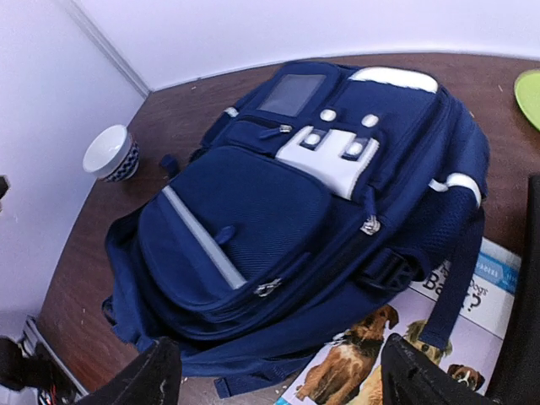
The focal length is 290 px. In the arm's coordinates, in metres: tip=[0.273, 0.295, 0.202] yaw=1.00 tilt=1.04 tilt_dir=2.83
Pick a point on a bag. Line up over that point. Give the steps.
Bag: at (334, 186)
Going straight down, the gripper lands at: (356, 355)
Offset right in the image ~ 0.010 m (as if seen from straight overhead; perspective puts the point's pixel left of the landing spot)
Offset up in the image ~ 0.137 m
Image right, in the arm's axes = (cos(yaw), sin(yaw)) = (cos(1.00), sin(1.00)) = (0.540, 0.841)
Image up, in the arm's axes = (-sin(yaw), cos(yaw)) = (-0.841, 0.540)
Move = offset right * image right + offset up * image up = 0.010 * (0.540, 0.841) + 0.137 * (-0.841, 0.540) = (-0.110, 0.082) m
Goal = tip + move = (0.273, 0.295) + (-0.110, 0.082) = (0.163, 0.377) m
Length of the move = sqrt((-0.110)**2 + 0.082**2) = 0.137 m
Lined up already (within 0.02 m)? 0.137 >= 0.02, so no
